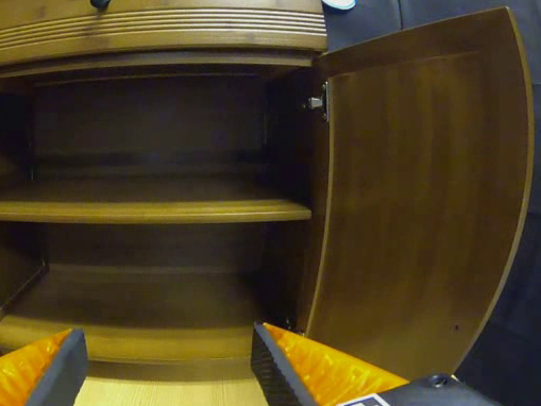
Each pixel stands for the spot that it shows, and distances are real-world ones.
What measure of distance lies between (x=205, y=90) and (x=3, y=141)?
0.46 m

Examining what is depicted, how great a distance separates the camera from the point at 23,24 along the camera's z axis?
0.28 m

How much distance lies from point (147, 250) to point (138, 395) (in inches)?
15.90

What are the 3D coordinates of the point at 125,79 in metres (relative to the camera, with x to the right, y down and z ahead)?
(-0.305, -0.313, 0.653)

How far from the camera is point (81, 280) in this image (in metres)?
0.70

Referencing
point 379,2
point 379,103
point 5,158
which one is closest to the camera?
point 379,103

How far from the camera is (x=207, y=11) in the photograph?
13.51 inches

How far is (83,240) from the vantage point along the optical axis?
72.6 cm

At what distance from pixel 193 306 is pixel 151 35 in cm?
58.9

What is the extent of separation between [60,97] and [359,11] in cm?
104.4

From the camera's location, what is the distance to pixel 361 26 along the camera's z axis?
1.03m

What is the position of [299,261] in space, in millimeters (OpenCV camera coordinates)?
(51, 108, 553)

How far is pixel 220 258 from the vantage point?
2.766 feet

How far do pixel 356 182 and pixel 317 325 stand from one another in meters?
0.25

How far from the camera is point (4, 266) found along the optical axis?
0.49m

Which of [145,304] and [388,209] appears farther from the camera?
[145,304]

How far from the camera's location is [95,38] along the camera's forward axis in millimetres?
315

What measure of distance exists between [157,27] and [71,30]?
0.11 m

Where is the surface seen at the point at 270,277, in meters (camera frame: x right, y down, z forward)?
(0.007, 0.191, 0.759)

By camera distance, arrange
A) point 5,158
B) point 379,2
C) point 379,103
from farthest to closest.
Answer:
point 379,2
point 5,158
point 379,103

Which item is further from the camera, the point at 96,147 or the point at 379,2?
the point at 379,2

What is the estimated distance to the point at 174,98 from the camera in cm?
69.9

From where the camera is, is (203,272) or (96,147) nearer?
(96,147)
